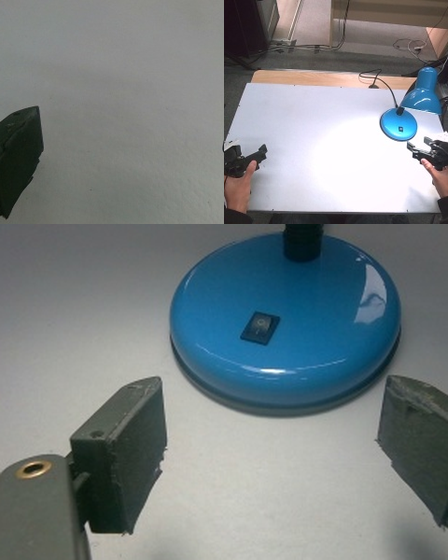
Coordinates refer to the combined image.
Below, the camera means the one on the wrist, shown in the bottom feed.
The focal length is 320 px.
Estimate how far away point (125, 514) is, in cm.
7.3
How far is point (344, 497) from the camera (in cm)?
14.5
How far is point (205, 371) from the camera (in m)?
0.171
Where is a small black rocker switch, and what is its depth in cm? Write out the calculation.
Location: (259, 327)
Edges: (249, 322), (271, 333)
Size in the image = √((271 − 249)² + (333 − 322)²) = 25 px
Physical size ≈ 1.4 cm
Distance = focal length × physical size / size in the image = 320 × 1.4 / 25 = 17.9 cm
